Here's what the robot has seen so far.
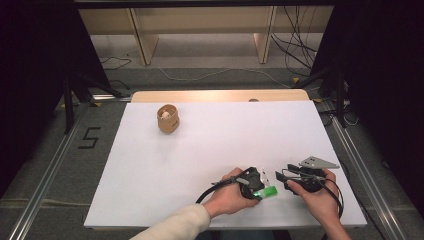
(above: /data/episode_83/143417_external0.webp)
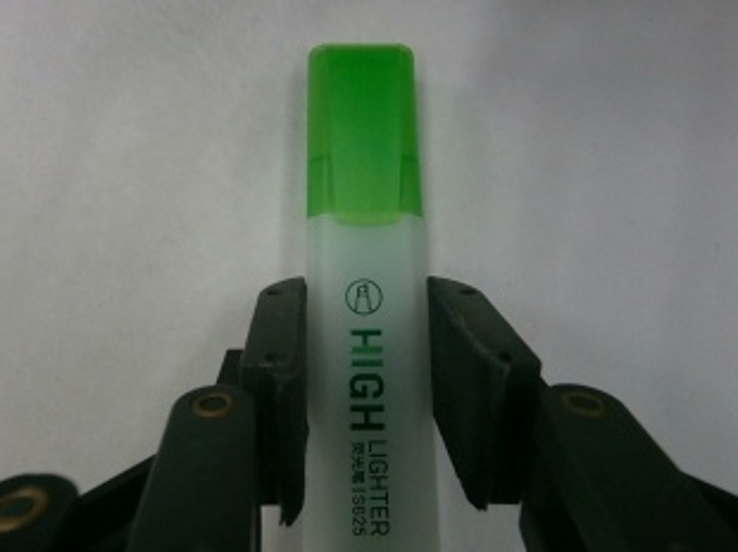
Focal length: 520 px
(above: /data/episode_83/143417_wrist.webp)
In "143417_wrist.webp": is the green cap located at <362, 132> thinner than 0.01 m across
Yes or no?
No.
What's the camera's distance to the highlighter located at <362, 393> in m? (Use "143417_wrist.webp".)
About 0.08 m.
